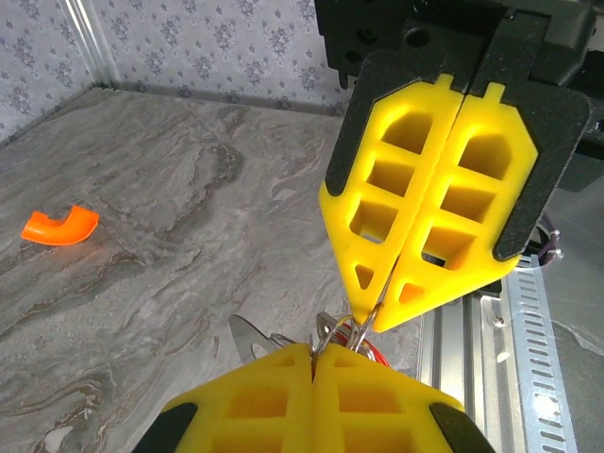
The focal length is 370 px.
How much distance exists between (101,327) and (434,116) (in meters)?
0.406

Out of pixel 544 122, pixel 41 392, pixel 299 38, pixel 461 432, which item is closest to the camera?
pixel 461 432

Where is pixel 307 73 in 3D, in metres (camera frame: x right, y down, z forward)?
(0.001, -0.301, 0.722)

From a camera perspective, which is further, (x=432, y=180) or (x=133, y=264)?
(x=133, y=264)

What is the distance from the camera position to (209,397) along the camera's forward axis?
6.6cm

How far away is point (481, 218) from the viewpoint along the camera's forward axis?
0.091 m

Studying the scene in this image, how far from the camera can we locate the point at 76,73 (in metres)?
0.784

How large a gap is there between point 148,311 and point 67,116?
51.3 cm

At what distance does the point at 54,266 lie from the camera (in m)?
0.441

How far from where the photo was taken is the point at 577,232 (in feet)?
1.535

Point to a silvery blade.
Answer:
[247,337]

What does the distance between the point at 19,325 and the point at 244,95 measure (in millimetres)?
588

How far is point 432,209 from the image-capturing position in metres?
0.090

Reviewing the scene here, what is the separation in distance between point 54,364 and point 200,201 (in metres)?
0.256

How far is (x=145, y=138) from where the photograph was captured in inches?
25.15

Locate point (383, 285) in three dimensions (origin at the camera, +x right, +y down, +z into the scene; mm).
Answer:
(20, 15, 94)

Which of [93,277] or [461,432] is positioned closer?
[461,432]

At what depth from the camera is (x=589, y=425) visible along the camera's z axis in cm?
31.4
